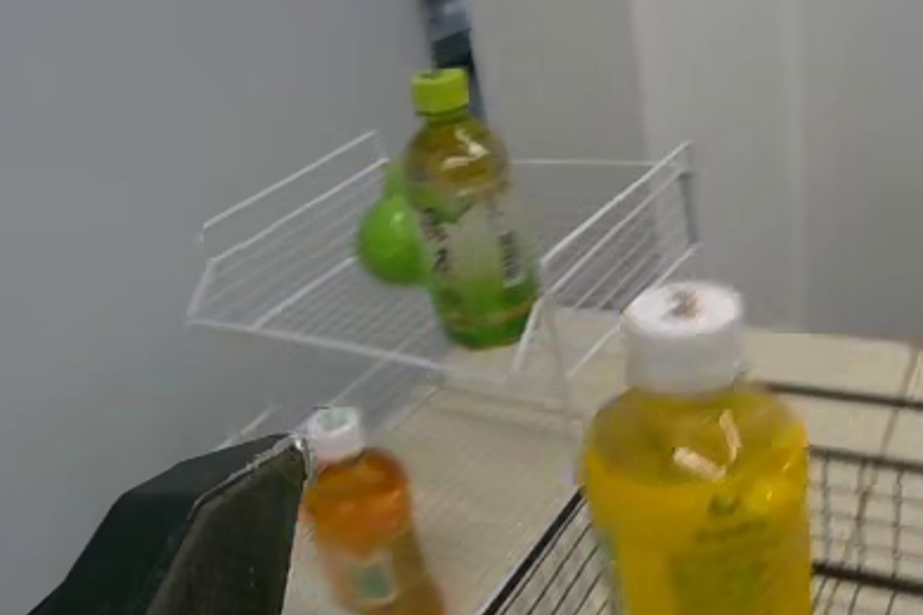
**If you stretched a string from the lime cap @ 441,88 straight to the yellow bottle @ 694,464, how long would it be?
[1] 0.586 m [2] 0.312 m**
2

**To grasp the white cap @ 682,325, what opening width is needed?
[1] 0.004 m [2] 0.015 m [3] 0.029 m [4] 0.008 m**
3

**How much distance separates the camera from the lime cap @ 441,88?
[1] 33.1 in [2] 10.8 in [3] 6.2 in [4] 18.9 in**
4

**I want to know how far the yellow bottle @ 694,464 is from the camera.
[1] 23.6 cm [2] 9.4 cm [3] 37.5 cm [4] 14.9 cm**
1

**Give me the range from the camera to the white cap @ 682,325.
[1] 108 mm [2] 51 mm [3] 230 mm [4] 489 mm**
3

